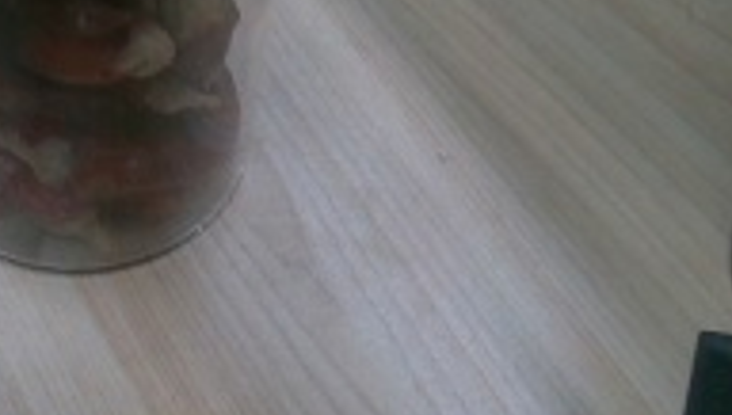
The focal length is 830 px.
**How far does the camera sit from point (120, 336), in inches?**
The z-distance from the camera to point (120, 336) is 5.4 in.

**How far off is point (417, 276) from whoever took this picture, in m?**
Point (417, 276) sits 0.157 m from the camera.

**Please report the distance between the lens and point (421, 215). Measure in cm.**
Looking through the camera, point (421, 215) is about 16.4 cm away.

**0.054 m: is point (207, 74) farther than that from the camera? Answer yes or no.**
Yes.

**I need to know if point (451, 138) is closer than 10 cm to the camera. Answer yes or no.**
No.

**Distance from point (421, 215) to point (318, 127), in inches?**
Point (318, 127) and point (421, 215) sit about 1.1 in from each other.

